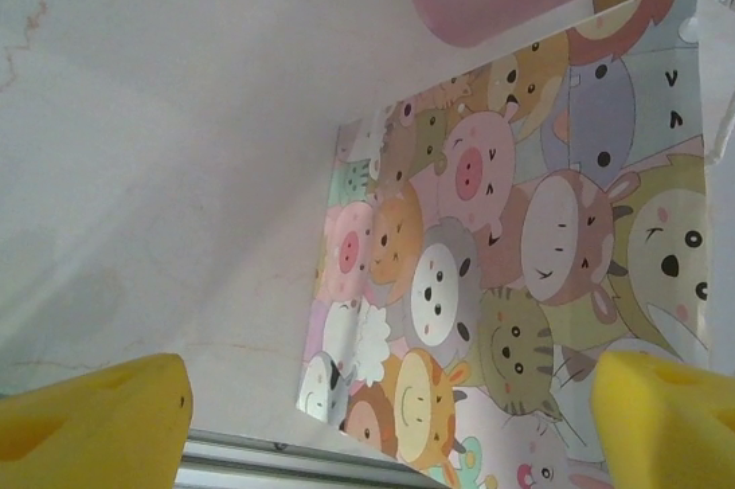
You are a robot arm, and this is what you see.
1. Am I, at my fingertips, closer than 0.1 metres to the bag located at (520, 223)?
No.
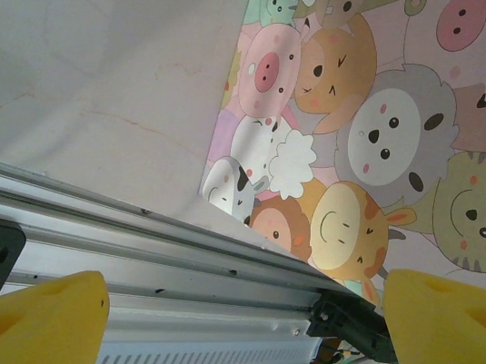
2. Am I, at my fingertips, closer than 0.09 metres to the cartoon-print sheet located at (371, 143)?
No.
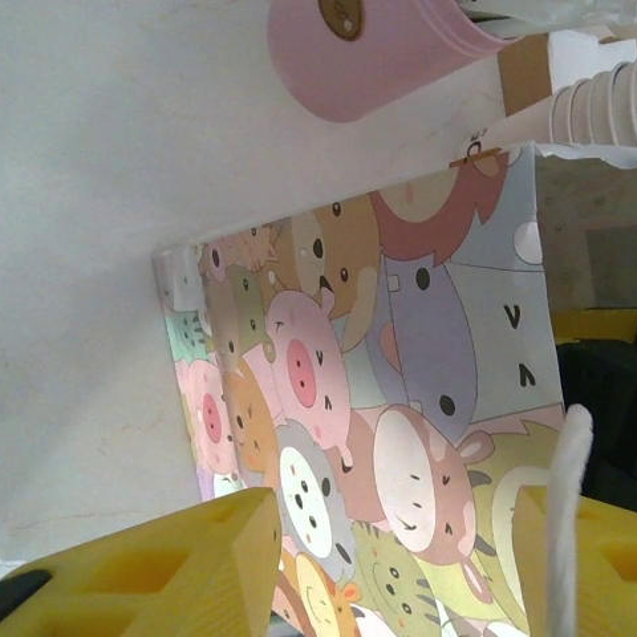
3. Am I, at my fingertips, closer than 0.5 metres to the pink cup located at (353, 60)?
Yes.
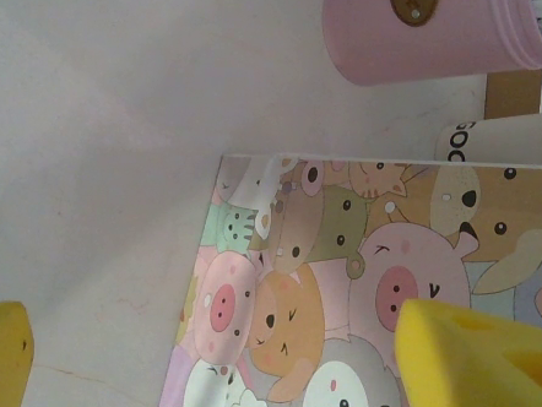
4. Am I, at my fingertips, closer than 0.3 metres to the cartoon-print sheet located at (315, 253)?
Yes.
